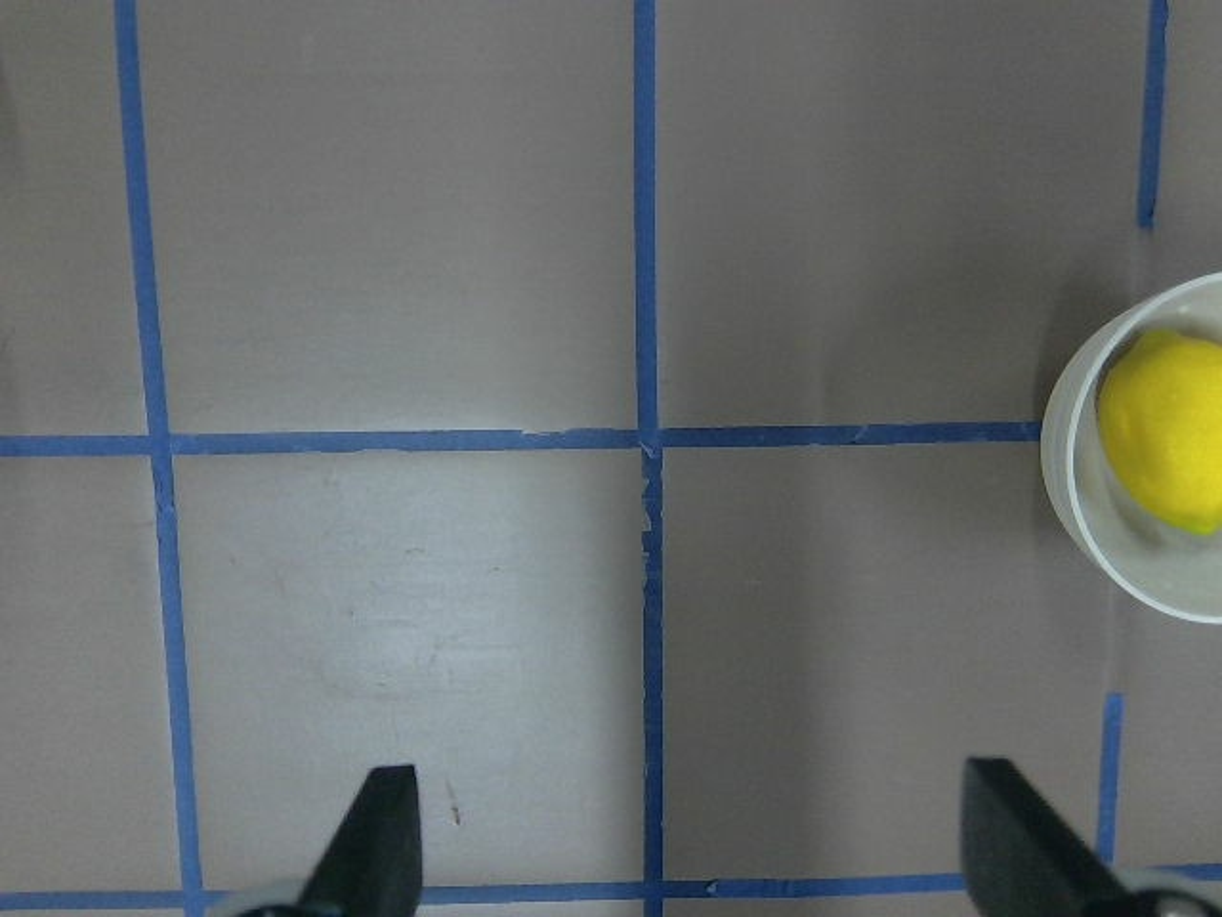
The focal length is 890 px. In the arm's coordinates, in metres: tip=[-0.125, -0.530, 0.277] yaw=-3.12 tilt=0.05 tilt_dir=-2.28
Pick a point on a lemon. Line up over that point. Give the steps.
Lemon: at (1159, 396)
Going straight down, the gripper lands at: (627, 533)
Offset right in the image ≈ 0.234 m
Offset up in the image ≈ 0.064 m
Image right, in the arm's axes = (cos(yaw), sin(yaw)) = (cos(-3.12), sin(-3.12)) = (-1.000, -0.022)
Image up, in the arm's axes = (-sin(yaw), cos(yaw)) = (0.022, -1.000)
Move = offset right × image right + offset up × image up = 0.234 × (-1.000, -0.022) + 0.064 × (0.022, -1.000) = (-0.233, -0.069) m
Goal = tip + move = (-0.125, -0.530) + (-0.233, -0.069) = (-0.358, -0.599) m
Length of the move = √((-0.233)² + (-0.069)²) = 0.243 m
Lined up to begin with (within 0.02 m)? 0.243 ≥ 0.02, so no
